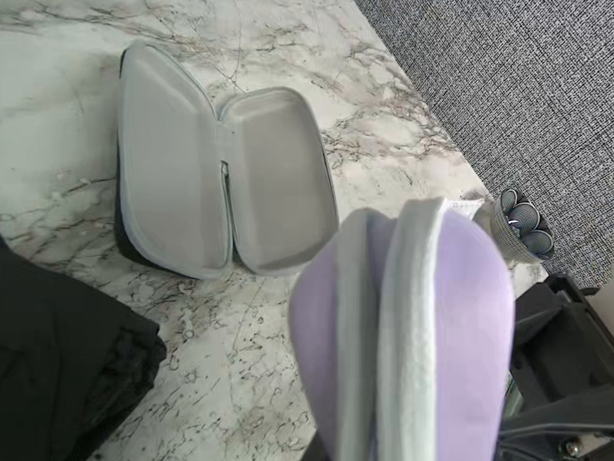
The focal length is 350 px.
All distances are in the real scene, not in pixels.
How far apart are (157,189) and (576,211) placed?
0.625 meters

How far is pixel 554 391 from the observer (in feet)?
0.543

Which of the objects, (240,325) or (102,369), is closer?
(102,369)

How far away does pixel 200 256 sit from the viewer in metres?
0.286

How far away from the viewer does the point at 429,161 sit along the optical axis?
20.01 inches

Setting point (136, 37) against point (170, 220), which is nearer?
point (170, 220)

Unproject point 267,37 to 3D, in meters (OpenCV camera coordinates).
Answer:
(-0.044, -0.228, 0.466)

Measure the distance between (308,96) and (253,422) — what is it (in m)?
0.344

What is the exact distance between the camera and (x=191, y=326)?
0.263 meters

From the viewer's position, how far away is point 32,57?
0.316 m

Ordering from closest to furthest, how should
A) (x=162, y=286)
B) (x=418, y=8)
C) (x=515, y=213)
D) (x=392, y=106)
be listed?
1. (x=162, y=286)
2. (x=515, y=213)
3. (x=392, y=106)
4. (x=418, y=8)

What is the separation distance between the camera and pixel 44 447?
179 millimetres

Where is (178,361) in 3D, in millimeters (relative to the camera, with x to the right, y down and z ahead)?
(-78, 78, 250)

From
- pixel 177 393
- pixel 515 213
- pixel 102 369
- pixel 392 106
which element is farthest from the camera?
pixel 392 106

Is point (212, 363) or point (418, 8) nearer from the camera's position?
point (212, 363)

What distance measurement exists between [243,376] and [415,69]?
63.8 centimetres

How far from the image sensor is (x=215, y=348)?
0.262 m

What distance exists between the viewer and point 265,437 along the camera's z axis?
0.246 metres

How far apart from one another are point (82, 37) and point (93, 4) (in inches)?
1.80

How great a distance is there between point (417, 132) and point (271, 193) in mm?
308

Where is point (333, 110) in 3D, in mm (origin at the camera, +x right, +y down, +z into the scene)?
(38, -146, 458)

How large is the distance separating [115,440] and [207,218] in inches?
5.71

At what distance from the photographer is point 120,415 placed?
21.4 centimetres
